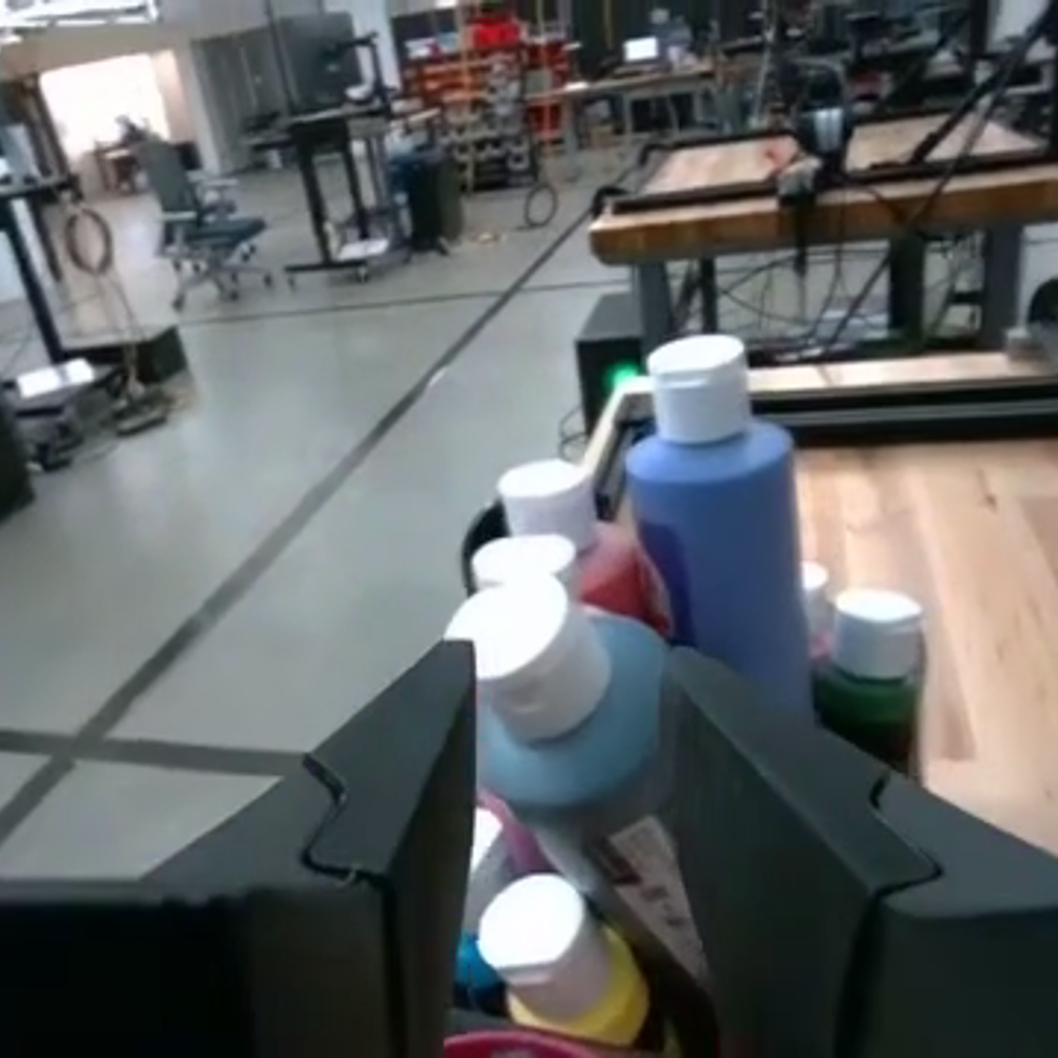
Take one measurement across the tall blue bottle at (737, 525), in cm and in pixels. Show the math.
Actual span ≈ 4.6 cm
Edges: (638, 535), (796, 520)
Apparent span = √((796 − 638)² + (535 − 520)²) = 159 px
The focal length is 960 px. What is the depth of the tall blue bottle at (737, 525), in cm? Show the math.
Distance = focal length × actual span / apparent span = 960 × 4.6 / 159 = 27.8 cm
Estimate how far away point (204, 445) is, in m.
3.674
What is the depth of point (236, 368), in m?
4.615
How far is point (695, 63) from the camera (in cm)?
554.6
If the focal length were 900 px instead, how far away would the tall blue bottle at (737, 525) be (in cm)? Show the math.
Distance = focal length × actual span / apparent span = 900 × 4.6 / 159 = 26.0 cm
